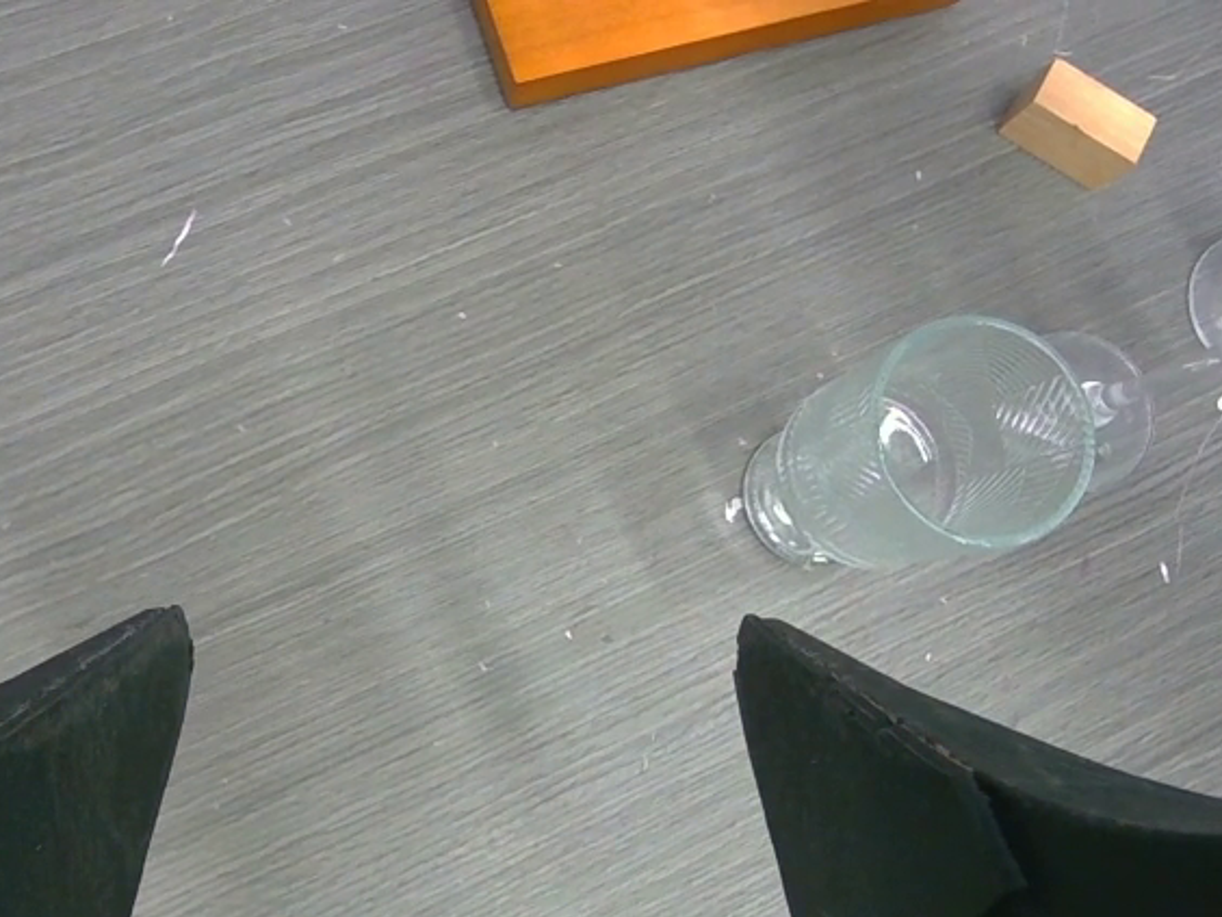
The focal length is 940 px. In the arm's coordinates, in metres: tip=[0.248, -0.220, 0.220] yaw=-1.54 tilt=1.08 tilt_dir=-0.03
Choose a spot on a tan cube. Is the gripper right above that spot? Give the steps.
Tan cube: at (1073, 120)
Where the gripper would land: (409, 682)
Gap right in the image ≈ 0.269 m
Gap up in the image ≈ 0.227 m
Image right, in the arm's axes = (cos(yaw), sin(yaw)) = (cos(-1.54), sin(-1.54)) = (0.031, -1.000)
Image up, in the arm's axes = (-sin(yaw), cos(yaw)) = (1.000, 0.031)
Move = gap right × image right + gap up × image up = 0.269 × (0.031, -1.000) + 0.227 × (1.000, 0.031) = (0.235, -0.262) m
Goal = tip + move = (0.248, -0.220) + (0.235, -0.262) = (0.483, -0.482) m
Length of the move = √(0.235² + (-0.262)²) = 0.352 m
Lined up (within 0.02 m)? 0.352 ≥ 0.02, so no
